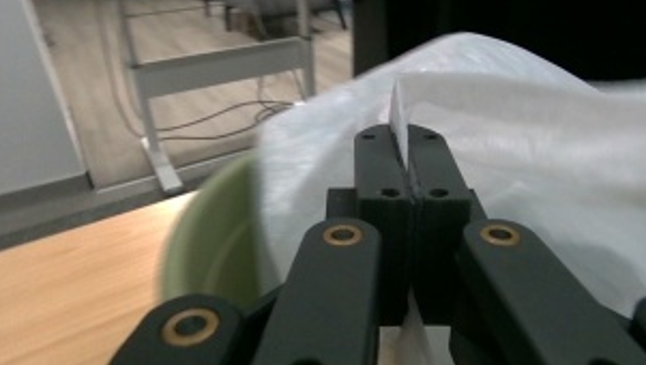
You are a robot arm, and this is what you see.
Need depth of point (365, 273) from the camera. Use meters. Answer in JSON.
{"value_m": 0.067}
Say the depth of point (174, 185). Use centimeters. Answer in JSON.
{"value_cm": 174.9}
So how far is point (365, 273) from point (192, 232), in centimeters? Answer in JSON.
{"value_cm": 14.2}
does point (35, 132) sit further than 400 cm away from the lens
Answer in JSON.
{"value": false}
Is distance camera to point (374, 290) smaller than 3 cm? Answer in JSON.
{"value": false}
